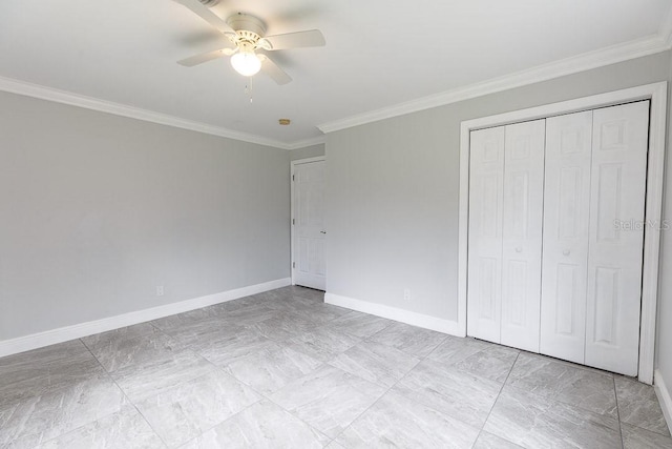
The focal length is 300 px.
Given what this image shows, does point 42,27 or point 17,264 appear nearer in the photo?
point 42,27

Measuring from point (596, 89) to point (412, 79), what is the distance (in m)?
1.39

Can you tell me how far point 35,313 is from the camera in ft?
9.18

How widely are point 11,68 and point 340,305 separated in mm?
3917

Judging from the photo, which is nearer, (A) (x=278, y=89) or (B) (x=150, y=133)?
(A) (x=278, y=89)

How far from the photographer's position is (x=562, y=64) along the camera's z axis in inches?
92.1

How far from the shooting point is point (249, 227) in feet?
14.9

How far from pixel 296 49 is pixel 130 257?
2.88 metres

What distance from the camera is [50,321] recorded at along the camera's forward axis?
9.45ft

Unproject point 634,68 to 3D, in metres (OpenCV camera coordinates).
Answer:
(2.15, -1.12, 2.14)

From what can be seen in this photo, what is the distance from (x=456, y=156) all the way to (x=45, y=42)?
3.39 meters

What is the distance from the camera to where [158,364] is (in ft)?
8.21

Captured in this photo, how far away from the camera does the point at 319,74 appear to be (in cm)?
255

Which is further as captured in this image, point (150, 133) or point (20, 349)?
point (150, 133)

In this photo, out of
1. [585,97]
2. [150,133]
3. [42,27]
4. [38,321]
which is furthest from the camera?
[150,133]

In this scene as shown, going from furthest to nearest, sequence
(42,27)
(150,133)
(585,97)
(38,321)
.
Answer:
(150,133), (38,321), (585,97), (42,27)

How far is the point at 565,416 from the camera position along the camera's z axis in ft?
6.06

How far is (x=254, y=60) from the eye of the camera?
1837 mm

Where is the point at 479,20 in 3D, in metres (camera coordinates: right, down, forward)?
(0.89, -1.27, 1.85)

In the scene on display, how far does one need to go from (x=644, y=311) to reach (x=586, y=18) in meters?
2.04

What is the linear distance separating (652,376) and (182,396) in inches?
131

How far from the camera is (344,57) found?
227 centimetres

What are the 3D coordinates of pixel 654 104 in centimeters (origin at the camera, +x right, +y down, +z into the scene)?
(222, -83, 207)
